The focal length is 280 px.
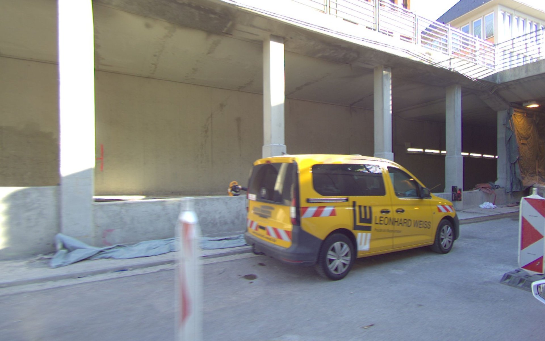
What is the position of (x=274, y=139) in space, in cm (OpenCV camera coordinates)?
(0, -79, 697)

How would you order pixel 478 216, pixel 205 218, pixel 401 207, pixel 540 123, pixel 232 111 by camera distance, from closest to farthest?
pixel 401 207, pixel 205 218, pixel 478 216, pixel 232 111, pixel 540 123

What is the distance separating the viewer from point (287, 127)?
1282 centimetres

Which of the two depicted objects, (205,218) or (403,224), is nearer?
(403,224)

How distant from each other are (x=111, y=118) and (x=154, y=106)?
1.42m

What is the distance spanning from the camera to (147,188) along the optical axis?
987 cm

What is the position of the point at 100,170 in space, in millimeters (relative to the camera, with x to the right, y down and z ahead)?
(-5698, -64, 9157)

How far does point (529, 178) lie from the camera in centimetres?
1308

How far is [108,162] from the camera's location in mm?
9264

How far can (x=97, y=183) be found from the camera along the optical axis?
9.06 m

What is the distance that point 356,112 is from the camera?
49.0 feet

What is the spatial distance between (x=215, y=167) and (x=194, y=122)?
1.86 metres

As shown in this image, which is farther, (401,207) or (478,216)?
(478,216)

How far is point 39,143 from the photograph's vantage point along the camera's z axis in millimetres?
8344

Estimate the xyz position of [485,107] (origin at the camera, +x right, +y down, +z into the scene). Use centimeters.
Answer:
(1081, -320, 1430)

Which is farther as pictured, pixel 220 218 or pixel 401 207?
pixel 220 218

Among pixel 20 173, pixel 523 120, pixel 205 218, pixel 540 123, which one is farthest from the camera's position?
pixel 540 123

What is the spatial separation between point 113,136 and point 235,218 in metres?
5.75

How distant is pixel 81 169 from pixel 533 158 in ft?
62.9

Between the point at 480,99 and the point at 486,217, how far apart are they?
20.8ft

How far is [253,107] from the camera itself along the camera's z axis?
11948 millimetres

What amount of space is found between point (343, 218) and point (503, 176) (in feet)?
42.4

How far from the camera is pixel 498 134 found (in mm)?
13101
